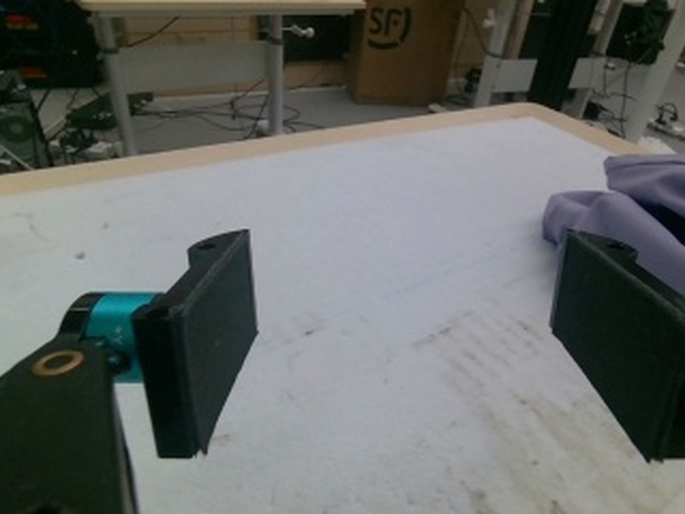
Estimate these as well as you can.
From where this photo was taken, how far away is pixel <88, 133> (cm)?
190.7 centimetres
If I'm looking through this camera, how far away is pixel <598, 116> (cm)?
255.5 centimetres
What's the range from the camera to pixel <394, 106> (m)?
2.555 metres
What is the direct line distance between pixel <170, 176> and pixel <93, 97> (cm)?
226.1 centimetres
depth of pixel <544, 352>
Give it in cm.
24.9 centimetres
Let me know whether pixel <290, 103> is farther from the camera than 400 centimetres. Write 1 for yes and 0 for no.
0
